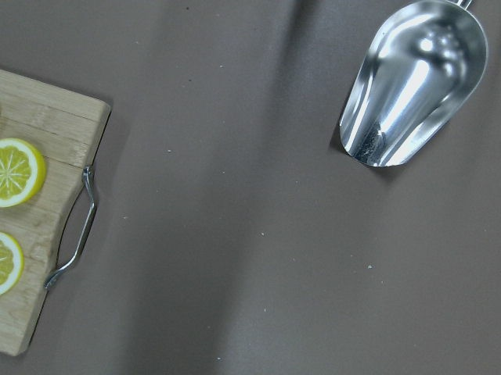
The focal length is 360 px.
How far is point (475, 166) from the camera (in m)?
0.345
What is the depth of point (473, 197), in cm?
34.3
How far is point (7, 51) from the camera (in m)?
0.357
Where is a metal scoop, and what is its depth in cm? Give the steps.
Pixel: (411, 83)
Edges: (368, 47), (451, 116)
Size in pixels = √((451 - 368)² + (116 - 47)²) = 108 px
Actual size ≈ 9.5 cm
Depth = focal length · actual size / size in pixels = 360 · 9.5 / 108 = 31.7 cm
